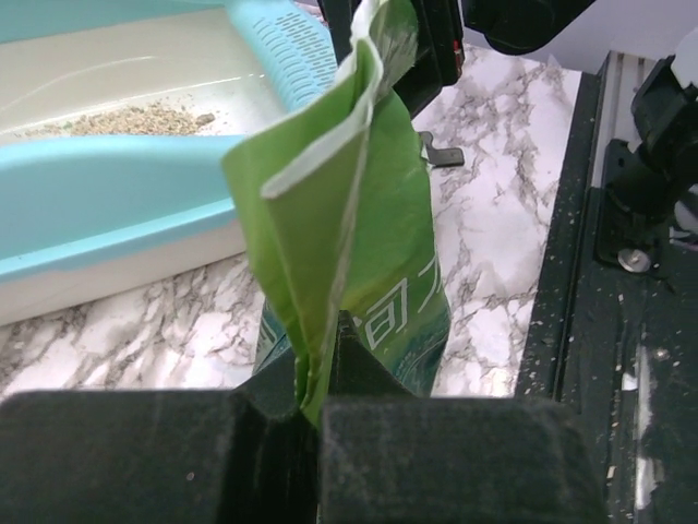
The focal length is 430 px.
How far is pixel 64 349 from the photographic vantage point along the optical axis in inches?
14.10

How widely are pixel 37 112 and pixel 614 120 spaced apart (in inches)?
28.32

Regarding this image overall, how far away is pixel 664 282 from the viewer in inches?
16.24

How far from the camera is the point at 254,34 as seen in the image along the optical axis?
0.469 m

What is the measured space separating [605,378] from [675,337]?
8.3cm

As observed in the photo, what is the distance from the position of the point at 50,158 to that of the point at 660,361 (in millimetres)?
492

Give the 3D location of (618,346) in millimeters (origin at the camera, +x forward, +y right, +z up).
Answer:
(376, 237, -70)

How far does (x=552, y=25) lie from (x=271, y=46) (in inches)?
11.33

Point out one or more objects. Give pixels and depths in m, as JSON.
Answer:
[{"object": "litter", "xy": [131, 118], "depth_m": 0.509}, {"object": "box", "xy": [98, 195], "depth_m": 0.290}]

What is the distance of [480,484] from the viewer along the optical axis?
30 mm

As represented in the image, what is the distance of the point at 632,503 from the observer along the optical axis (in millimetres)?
306

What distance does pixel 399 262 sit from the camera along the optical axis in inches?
6.48

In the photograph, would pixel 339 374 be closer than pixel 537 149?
Yes

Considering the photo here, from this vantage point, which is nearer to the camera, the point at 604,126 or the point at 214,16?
the point at 214,16

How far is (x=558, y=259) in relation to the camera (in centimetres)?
42.9

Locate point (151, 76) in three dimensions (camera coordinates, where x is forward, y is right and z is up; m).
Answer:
(0.525, -0.249, 0.236)

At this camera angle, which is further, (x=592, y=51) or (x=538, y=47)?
(x=592, y=51)

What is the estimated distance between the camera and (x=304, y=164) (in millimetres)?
69
